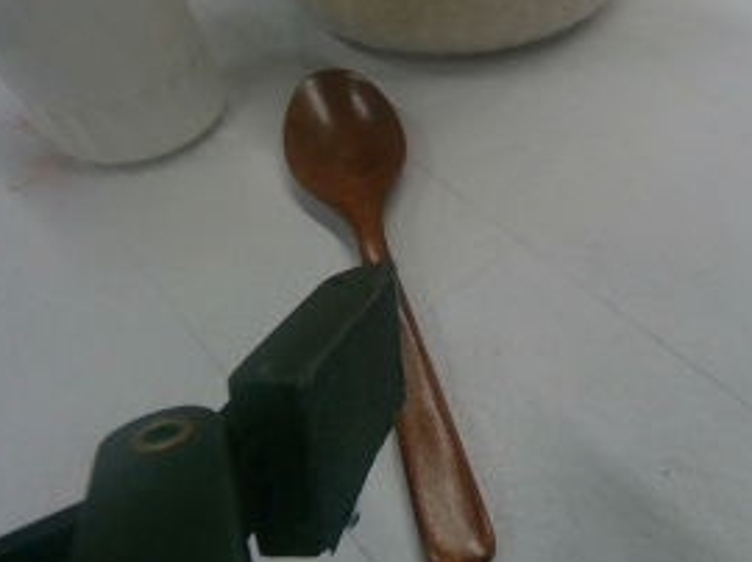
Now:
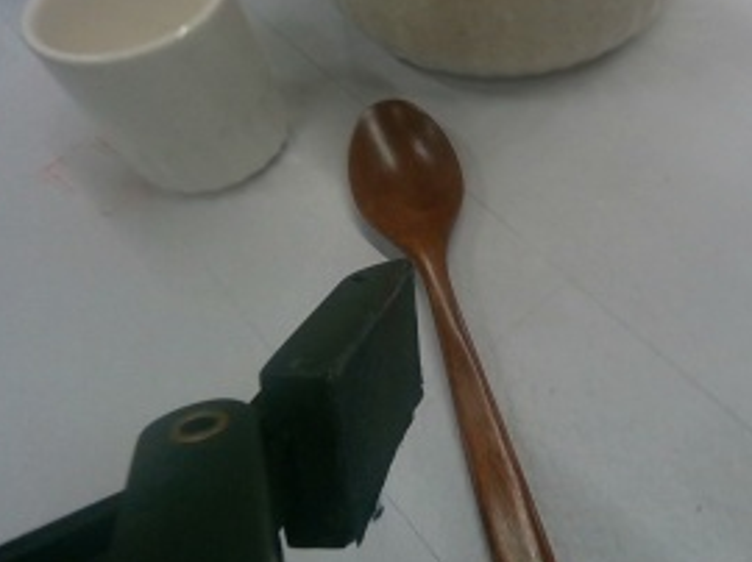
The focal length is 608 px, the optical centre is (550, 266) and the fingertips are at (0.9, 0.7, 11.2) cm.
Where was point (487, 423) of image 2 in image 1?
[419, 384]
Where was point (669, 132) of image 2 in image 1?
[628, 104]
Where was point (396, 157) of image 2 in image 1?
[336, 126]
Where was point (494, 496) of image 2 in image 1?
[423, 462]
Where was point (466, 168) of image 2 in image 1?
[411, 137]
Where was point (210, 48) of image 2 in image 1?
out of view
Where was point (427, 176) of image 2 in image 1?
[368, 144]
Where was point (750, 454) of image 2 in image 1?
[724, 413]
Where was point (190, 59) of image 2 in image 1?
[103, 2]
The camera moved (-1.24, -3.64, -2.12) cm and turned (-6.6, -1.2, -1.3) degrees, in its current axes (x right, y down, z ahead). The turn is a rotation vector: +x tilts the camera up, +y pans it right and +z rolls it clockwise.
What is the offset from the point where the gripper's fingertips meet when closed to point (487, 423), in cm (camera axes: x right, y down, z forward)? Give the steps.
Same point in image 1: (419, 384)
Lens distortion: small
Corrected for the turn = (419, 384) rotated by (6.6, 1.2, 1.3) degrees = (432, 309)
Parallax in y = 309 - 423 = -114 px
Pixels from centre = 309 - 266 = 43 px
Depth = (focal length × move down - pixels from centre × move ahead) / parallax = (608 × (-3.64) - 43 × (-2.12)) / (-114) = (-2213.12 - (-91.16)) / (-114) = -2121.96 / (-114) = 18.6 cm
Right of the camera = (x - centre x) × depth / focal length = (487 - 550) × 18.6 / 608 = -1.9 cm
Down from the camera = (y - centre y) × depth / focal length = (423 - 266) × 18.6 / 608 = 4.8 cm
From the fingertips = (right, down, depth) - fingertips = (-1.9, 4.8, 18.6) - (0.9, 0.7, 11.2) = (-2.8, 4.1, 7.4) cm
Between the fingers? no
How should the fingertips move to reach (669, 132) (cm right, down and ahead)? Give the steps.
Same point in image 1: (628, 104)
Lens distortion: small
Corrected for the turn = (628, 104) rotated by (6.6, 1.2, 1.3) degrees = (649, 28)
Parallax in y = 28 - 132 = -104 px
Pixels from centre = 28 - 266 = -238 px
Depth = (focal length × move down - pixels from centre × move ahead) / parallax = (608 × (-3.64) - (-238) × (-2.12)) / (-104) = (-2213.12 - 504.56) / (-104) = -2717.68 / (-104) = 26.1 cm
Right of the camera = (x - centre x) × depth / focal length = (669 - 550) × 26.1 / 608 = 5.1 cm
Down from the camera = (y - centre y) × depth / focal length = (132 - 266) × 26.1 / 608 = -5.8 cm
From the fingertips = (right, down, depth) - fingertips = (5.1, -5.8, 26.1) - (0.9, 0.7, 11.2) = (4.2, -6.5, 14.9) cm
Between the fingers? no
